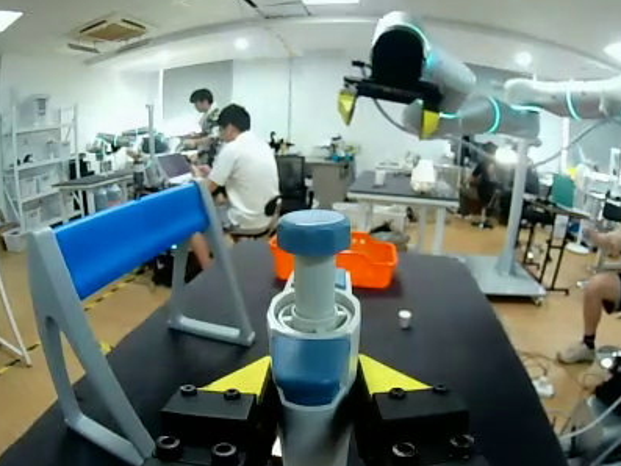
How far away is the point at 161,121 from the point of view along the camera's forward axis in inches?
228.62

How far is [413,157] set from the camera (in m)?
4.10

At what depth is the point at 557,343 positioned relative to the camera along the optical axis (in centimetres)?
160.0

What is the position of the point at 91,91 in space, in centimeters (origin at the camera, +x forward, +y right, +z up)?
(423.2, -360.0, 233.4)

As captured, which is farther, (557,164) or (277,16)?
(557,164)

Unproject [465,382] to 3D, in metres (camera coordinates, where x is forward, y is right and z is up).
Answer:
(0.430, 0.235, -0.227)

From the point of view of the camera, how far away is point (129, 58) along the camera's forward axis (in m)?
4.16

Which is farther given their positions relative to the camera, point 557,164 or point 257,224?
point 557,164

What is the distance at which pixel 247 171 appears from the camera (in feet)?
6.91

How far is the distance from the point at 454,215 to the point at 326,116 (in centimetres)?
259.0

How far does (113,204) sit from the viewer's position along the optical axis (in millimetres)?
4538

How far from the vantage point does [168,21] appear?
321.3 centimetres

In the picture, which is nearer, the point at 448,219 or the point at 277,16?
the point at 277,16

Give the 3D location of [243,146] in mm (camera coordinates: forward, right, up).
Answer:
(2091, -439, 567)

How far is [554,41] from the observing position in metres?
2.83

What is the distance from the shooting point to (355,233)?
863mm

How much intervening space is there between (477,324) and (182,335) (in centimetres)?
55.9

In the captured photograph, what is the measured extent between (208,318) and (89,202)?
9.342 ft

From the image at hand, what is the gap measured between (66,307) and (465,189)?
501.4cm

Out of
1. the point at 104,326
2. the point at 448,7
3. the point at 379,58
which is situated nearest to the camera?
the point at 379,58

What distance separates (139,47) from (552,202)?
5253 millimetres

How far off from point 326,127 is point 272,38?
68.98 inches

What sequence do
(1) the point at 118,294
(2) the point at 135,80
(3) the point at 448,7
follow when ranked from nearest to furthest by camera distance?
(1) the point at 118,294 < (3) the point at 448,7 < (2) the point at 135,80
